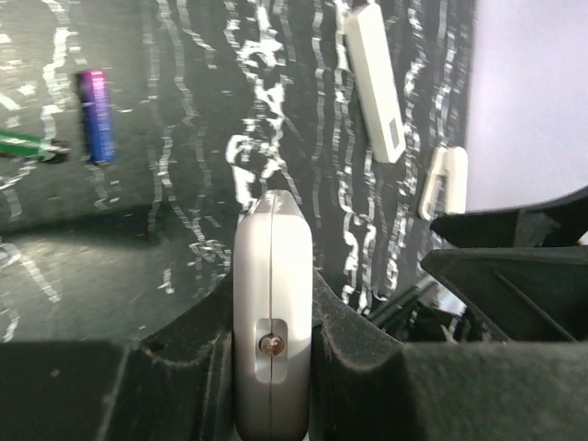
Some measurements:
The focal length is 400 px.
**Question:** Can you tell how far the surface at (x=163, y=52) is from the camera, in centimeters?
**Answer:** It's roughly 21.5 centimeters from the lens.

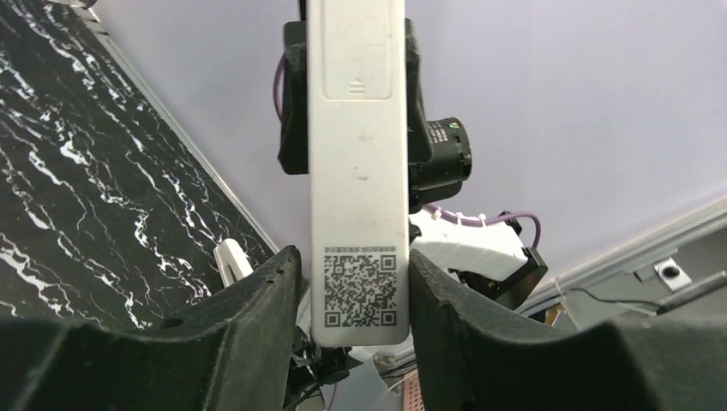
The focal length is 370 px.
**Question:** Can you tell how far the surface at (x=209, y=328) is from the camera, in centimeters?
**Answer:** It's roughly 6.9 centimeters from the lens.

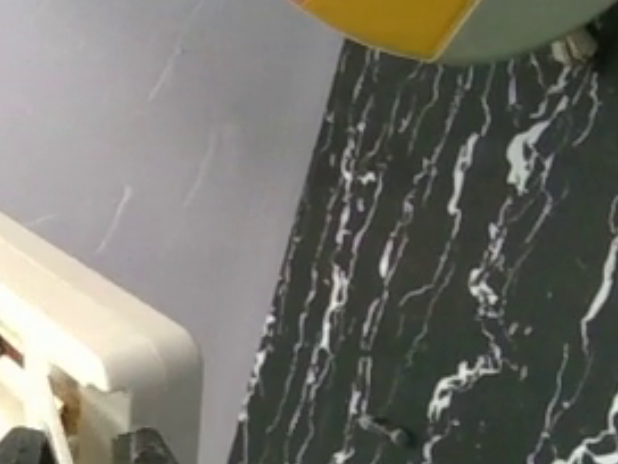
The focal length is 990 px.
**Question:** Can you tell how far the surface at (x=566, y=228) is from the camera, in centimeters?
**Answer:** It's roughly 56.6 centimeters from the lens.

